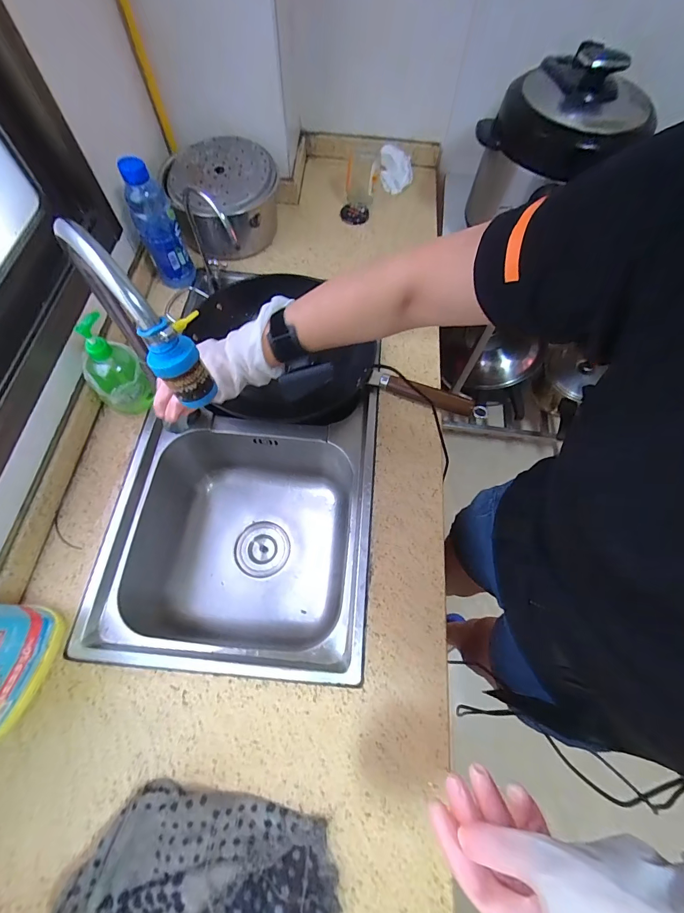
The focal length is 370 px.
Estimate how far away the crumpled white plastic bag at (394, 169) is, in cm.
93.6
